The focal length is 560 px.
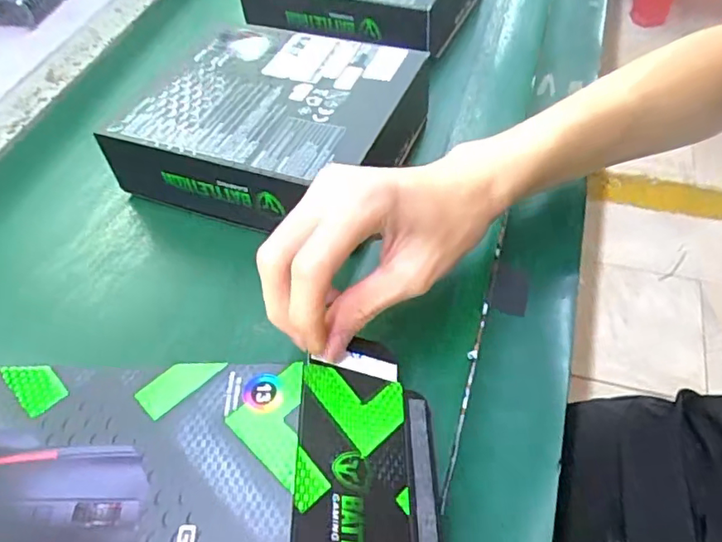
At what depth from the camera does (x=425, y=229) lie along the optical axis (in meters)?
0.264

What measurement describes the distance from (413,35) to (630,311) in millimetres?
924

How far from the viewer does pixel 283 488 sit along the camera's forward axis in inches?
8.86

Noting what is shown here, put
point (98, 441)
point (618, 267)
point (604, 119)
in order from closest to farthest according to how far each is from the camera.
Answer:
point (98, 441) < point (604, 119) < point (618, 267)

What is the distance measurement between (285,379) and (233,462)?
1.64 inches

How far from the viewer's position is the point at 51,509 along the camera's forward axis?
0.222 metres

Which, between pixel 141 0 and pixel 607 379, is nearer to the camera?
pixel 141 0

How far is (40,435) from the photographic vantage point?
0.241 m

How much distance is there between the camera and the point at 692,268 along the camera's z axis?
124.2cm

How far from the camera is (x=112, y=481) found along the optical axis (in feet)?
0.748

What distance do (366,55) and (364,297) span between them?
0.221 meters

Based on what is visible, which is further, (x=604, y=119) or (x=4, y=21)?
(x=4, y=21)

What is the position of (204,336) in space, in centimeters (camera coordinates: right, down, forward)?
(-9.8, 4.1, 35.4)

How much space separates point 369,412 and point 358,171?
0.113 metres

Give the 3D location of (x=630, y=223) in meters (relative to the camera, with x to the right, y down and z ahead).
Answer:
(0.612, -0.108, 1.279)

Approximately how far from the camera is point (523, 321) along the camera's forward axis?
1.076 ft

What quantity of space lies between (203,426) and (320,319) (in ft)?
0.222

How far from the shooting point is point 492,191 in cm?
28.7

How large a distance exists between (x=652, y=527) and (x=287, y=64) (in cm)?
42.7

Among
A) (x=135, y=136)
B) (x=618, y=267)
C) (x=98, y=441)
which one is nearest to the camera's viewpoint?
(x=98, y=441)

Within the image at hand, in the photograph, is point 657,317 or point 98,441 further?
point 657,317

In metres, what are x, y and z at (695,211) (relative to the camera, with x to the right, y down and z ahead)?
(0.769, -0.136, 1.293)

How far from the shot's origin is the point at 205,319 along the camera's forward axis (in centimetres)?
35.9
